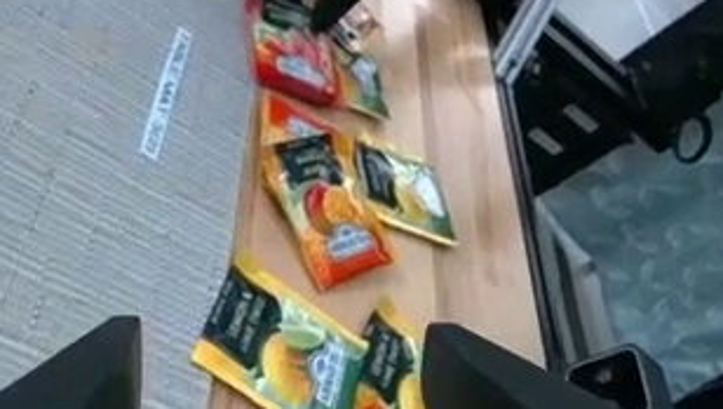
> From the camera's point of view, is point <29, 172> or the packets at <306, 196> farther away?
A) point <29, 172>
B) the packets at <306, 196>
B
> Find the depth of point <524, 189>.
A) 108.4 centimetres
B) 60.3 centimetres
B
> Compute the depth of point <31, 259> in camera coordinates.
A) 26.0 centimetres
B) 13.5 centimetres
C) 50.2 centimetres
A
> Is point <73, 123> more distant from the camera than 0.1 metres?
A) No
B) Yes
B
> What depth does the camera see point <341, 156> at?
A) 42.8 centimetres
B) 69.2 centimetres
A
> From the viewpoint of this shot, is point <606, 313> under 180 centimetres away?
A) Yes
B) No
B
